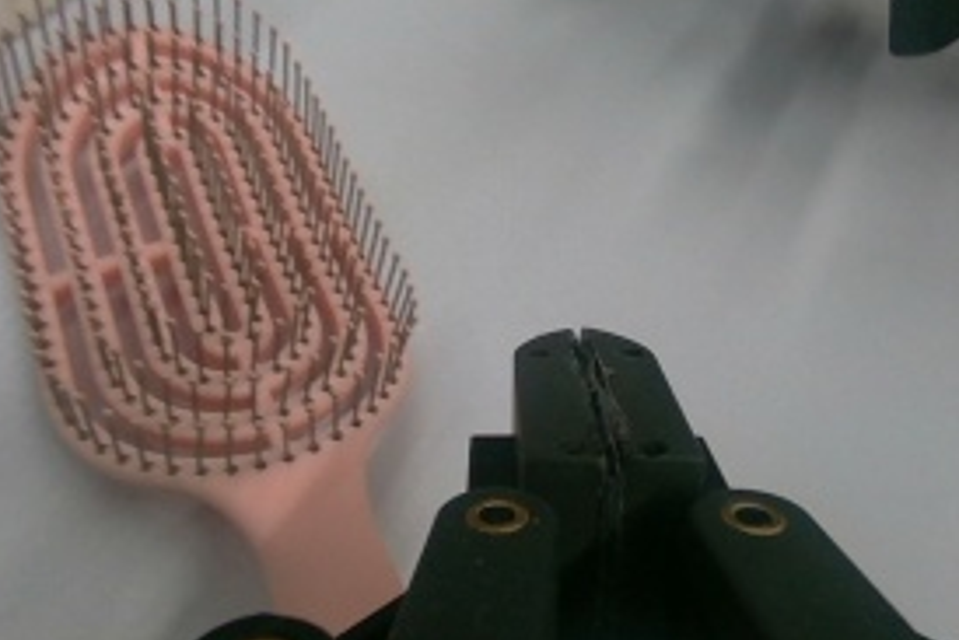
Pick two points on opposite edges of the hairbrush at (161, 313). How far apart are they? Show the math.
Real span ≈ 8.4 cm
Edges: (32, 346), (398, 255)
Span in pixels = √((398 - 32)² + (346 - 255)²) = 377 px
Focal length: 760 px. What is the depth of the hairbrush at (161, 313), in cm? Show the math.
Depth = focal length · real span / span in pixels = 760 · 8.4 / 377 = 16.9 cm
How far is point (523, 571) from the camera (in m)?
0.06
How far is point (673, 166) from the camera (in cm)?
24.2
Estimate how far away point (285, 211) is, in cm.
17.6
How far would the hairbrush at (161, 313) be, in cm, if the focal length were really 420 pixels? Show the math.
Depth = focal length · real span / span in pixels = 420 · 8.4 / 377 = 9.4 cm
